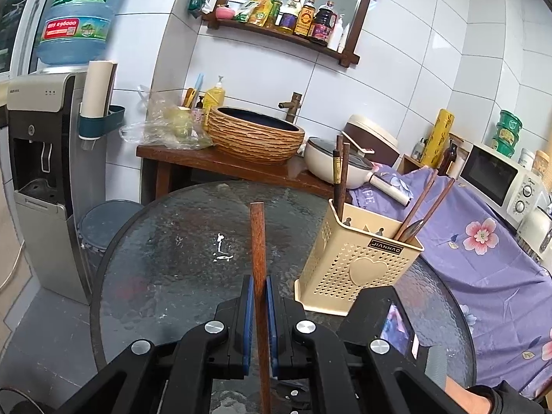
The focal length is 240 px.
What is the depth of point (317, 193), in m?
0.824
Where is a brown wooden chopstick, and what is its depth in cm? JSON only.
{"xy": [258, 238], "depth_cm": 12.3}
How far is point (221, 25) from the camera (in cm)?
85.2
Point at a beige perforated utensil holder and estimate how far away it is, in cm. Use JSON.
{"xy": [359, 265], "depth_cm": 28.7}
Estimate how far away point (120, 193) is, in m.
0.869
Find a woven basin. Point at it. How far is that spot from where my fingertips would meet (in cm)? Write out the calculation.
Where the fingertips would meet: at (260, 281), depth: about 13.1 cm
Woven basin: at (256, 137), depth: about 75.1 cm
Forward = object depth - fingertip depth = 75.1 - 13.1 = 62.0 cm
Right of the fingertips: about -1.7 cm
Down from the fingertips: about -30.5 cm
Total distance = sqrt(forward^2 + right^2 + down^2) = sqrt(62.0^2 + (-1.7)^2 + (-30.5)^2) = 69.1 cm
